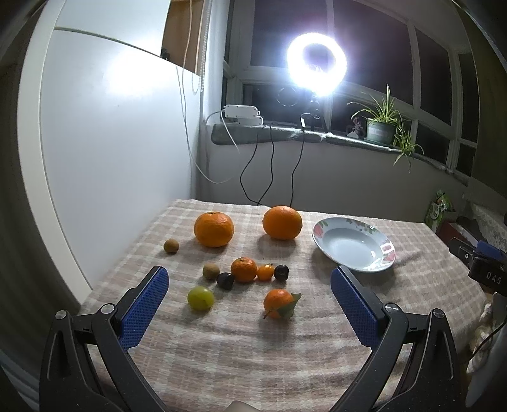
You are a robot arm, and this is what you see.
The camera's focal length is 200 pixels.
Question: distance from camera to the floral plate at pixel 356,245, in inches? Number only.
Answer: 14.1

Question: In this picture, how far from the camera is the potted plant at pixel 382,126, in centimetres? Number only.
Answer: 64.7

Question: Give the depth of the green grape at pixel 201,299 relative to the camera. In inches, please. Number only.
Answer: 8.6

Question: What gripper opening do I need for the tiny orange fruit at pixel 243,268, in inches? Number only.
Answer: 1.5

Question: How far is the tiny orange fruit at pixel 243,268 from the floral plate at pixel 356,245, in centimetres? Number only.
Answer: 24.7

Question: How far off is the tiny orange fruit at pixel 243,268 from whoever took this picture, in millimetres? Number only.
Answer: 271

